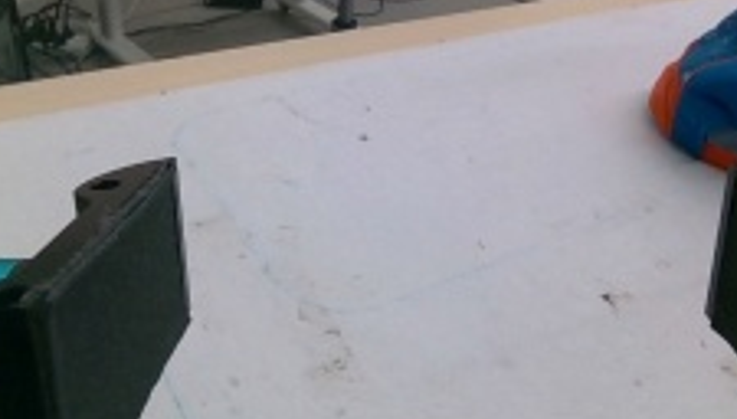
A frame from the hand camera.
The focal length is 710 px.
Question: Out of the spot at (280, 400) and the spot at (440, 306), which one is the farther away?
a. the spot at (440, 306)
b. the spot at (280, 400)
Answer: a. the spot at (440, 306)

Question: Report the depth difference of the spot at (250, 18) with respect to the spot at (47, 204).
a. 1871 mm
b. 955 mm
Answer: a. 1871 mm

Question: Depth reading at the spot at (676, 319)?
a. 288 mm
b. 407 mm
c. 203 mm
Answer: a. 288 mm

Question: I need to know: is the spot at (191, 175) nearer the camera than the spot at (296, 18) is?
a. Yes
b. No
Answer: a. Yes

